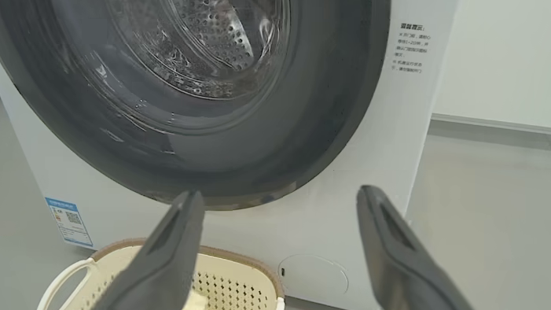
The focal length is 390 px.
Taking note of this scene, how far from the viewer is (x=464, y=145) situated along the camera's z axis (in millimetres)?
1061

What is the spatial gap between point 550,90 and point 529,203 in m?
0.307

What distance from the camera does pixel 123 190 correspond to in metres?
0.593

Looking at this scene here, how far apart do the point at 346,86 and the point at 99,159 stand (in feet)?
1.117

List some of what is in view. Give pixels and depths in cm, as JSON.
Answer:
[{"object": "door", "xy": [346, 64], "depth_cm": 34.9}]

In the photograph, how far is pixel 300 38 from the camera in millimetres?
372

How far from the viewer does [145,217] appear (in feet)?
2.010

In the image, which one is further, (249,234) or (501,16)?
(501,16)

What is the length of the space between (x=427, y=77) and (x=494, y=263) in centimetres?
51.0

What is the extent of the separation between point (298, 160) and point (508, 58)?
78.5 cm

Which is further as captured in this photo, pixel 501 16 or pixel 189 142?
pixel 501 16

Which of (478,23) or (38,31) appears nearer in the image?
(38,31)

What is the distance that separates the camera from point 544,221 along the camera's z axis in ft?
2.667

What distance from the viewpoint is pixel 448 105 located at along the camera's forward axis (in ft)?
3.373

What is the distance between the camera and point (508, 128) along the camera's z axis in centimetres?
104.0

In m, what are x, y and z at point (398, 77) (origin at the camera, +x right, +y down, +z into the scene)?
(0.121, -0.076, 0.383)

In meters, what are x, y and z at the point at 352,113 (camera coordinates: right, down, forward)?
(0.072, -0.039, 0.367)

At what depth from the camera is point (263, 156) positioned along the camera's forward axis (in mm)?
436
